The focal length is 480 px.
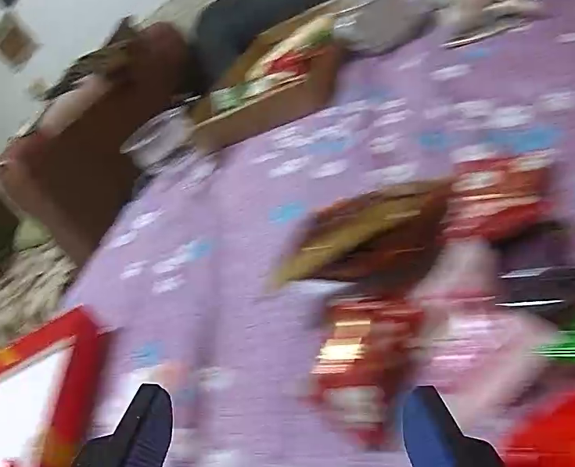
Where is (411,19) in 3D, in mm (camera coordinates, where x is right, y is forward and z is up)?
(137, 483, 238)

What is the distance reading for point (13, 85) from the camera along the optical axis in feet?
7.745

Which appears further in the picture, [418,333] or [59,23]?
[59,23]

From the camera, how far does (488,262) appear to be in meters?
0.196

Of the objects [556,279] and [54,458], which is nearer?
[556,279]

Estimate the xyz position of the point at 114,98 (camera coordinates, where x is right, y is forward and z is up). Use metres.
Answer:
(-0.570, 1.485, 0.454)

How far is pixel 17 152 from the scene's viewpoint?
121.2cm

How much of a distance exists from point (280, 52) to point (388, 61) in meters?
0.232

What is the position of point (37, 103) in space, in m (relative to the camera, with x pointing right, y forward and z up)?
(-1.412, 2.412, 0.763)

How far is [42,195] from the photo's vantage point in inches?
49.64

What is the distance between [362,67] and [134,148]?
0.856 feet

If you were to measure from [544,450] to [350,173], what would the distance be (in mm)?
247

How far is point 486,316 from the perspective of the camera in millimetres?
163

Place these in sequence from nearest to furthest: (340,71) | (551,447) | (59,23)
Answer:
(551,447)
(340,71)
(59,23)

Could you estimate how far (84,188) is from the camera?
1.373m

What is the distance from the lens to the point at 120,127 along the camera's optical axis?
4.902ft

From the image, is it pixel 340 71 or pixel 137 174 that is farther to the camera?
pixel 137 174

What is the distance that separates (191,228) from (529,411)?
33.2 cm

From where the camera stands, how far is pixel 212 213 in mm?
420

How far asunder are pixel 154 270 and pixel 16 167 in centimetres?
106.1

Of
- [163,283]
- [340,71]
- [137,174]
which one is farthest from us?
[137,174]

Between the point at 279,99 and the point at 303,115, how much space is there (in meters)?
0.030

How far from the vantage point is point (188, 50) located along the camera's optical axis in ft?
5.870
